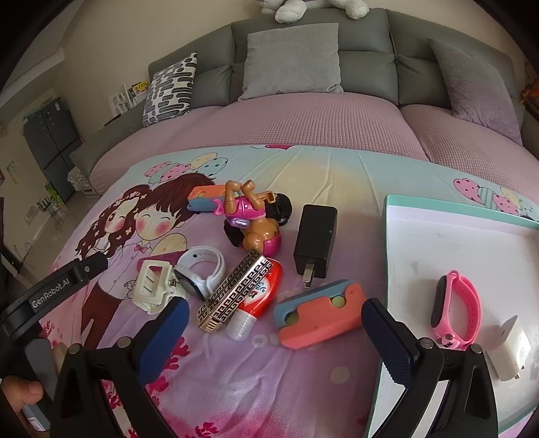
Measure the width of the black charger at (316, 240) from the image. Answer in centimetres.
approx. 2.8 centimetres
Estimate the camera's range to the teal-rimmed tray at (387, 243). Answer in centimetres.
approx. 14.7 centimetres
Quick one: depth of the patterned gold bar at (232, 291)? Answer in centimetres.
approx. 15.2 centimetres
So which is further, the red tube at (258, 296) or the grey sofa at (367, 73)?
the grey sofa
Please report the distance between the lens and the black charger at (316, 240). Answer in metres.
approx. 0.159 metres
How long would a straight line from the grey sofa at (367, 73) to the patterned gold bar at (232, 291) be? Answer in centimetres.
approx. 89.9 centimetres
